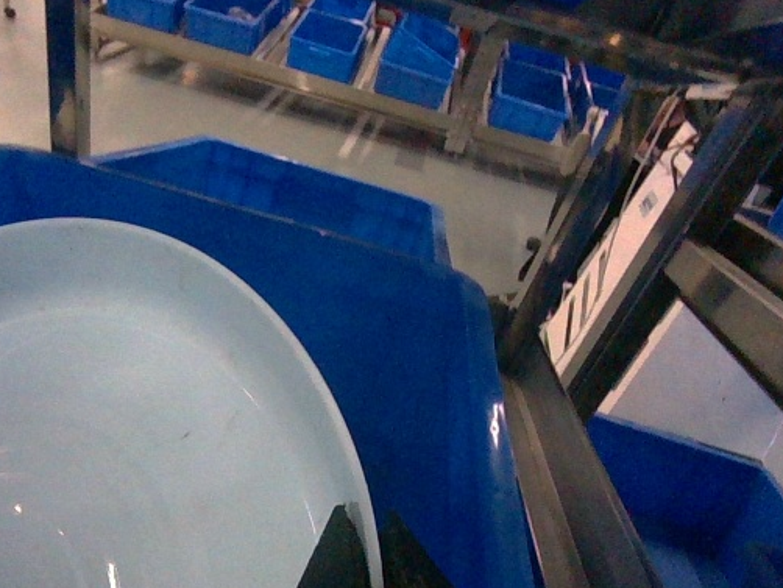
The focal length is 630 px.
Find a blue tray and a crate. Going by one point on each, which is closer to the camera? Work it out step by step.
Blue tray: at (393, 328), depth ≈ 42.5 cm
Crate: at (289, 191), depth ≈ 86.0 cm
Compare the depths: 42.5 < 86.0
Closer to the camera: blue tray
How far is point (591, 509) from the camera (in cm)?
53.3
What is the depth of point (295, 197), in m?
0.862
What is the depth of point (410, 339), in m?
0.424
